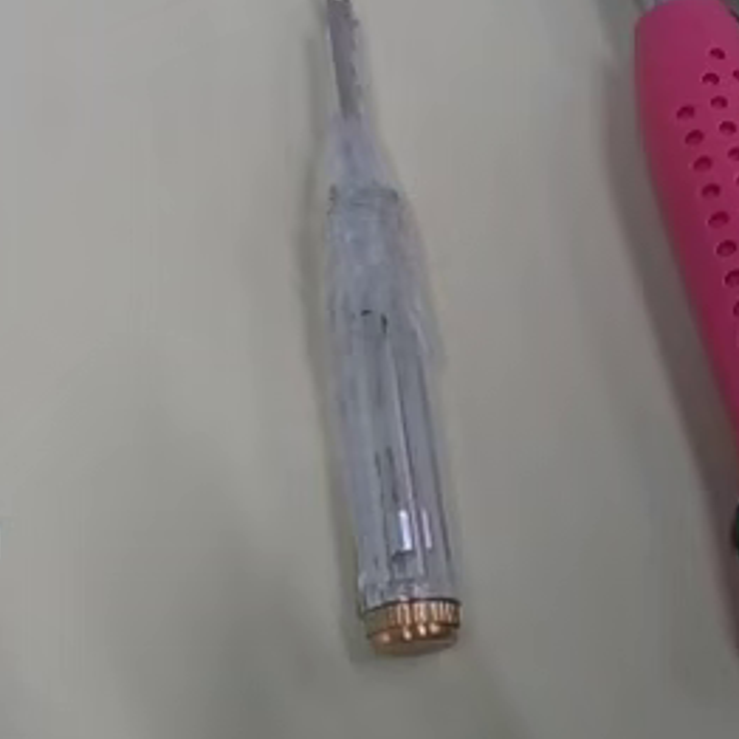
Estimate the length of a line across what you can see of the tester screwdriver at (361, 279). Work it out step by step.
True span ≈ 1.4 cm
Opposite edges: (327, 283), (422, 274)
Apparent span = √((422 - 327)² + (283 - 274)²) = 95 px
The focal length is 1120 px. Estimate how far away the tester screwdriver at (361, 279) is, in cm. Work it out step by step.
Distance from the camera = focal length · true span / apparent span = 1120 · 1.4 / 95 = 16.5 cm
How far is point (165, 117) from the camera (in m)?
0.184
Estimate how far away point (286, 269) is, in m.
0.171
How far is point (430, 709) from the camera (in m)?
0.142
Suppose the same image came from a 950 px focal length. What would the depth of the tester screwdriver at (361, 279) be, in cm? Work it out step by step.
Distance from the camera = focal length · true span / apparent span = 950 · 1.4 / 95 = 14.0 cm
